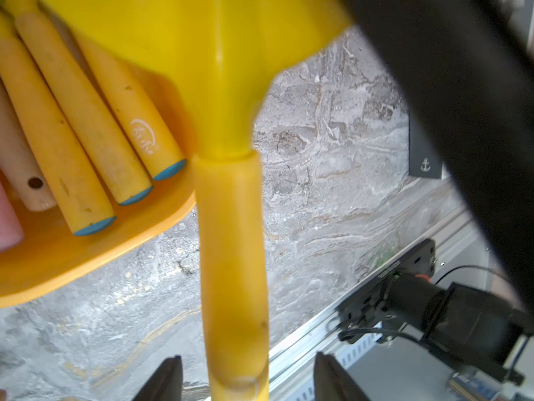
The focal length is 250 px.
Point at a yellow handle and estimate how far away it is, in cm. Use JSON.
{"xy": [113, 158], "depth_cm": 14.6}
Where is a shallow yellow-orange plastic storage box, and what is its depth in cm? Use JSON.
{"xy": [50, 246], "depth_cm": 16.0}
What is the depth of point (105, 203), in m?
0.145
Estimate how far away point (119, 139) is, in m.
0.148
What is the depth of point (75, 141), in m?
0.141
